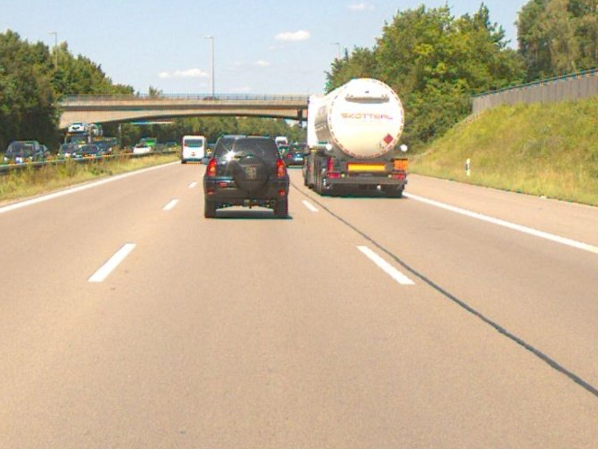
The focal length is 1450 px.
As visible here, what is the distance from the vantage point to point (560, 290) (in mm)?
15787

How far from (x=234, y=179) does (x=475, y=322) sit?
15943 millimetres

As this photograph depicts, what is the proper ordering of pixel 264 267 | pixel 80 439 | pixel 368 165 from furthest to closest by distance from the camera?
pixel 368 165 > pixel 264 267 > pixel 80 439

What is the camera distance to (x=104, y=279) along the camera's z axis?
1651 centimetres

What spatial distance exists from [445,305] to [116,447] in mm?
7130

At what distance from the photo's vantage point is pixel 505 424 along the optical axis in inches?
322

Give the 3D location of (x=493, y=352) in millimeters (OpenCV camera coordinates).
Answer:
(1467, 914, 11092)

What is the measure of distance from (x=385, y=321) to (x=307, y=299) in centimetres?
180

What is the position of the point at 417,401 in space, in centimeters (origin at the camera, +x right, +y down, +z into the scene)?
(71, 101, 883)

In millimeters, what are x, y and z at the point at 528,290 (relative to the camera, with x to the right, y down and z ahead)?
(2468, 674, 15811)

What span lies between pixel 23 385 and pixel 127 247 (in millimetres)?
12175

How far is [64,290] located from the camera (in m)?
15.2

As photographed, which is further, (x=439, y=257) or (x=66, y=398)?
(x=439, y=257)

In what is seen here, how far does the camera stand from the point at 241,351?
35.5ft

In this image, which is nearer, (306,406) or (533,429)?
(533,429)

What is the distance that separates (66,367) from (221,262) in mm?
8994

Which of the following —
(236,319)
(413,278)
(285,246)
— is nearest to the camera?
(236,319)

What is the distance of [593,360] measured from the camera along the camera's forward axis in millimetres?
10731

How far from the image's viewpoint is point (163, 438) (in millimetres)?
7683

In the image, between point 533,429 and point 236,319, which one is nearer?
point 533,429

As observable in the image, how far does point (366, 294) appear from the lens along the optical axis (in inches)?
596

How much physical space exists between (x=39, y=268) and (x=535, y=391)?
32.0 ft

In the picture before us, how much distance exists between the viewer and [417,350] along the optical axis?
11.0 metres
